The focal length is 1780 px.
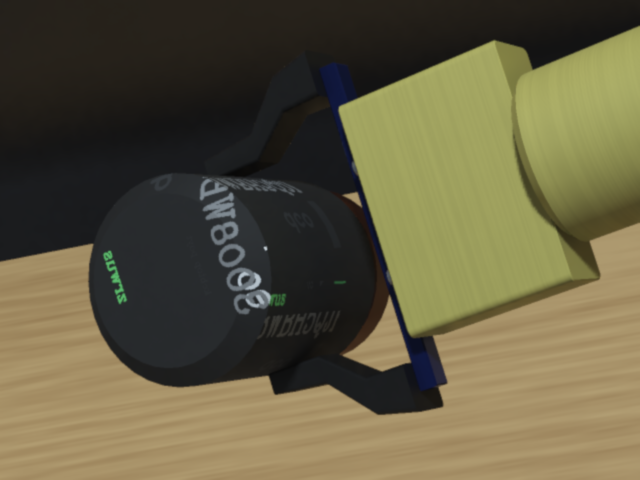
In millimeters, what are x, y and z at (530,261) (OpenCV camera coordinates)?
(59, 6, 497)

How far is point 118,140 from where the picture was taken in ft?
3.422

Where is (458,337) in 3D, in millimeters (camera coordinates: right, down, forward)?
(71, 50, 911)

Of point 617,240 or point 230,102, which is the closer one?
point 617,240

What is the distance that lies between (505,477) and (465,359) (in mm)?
76

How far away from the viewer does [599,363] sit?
2.882 feet

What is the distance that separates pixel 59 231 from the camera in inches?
43.21

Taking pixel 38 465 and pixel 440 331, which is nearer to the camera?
pixel 440 331

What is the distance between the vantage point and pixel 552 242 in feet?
1.621

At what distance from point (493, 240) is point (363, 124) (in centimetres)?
5.3

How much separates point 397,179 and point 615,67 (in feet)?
0.244

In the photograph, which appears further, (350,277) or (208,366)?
(350,277)

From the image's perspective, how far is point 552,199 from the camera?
486 millimetres

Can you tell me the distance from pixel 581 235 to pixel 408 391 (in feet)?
0.226

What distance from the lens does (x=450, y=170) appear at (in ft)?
1.667

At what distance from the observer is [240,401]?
0.917 metres

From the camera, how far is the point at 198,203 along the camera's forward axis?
1.662 feet
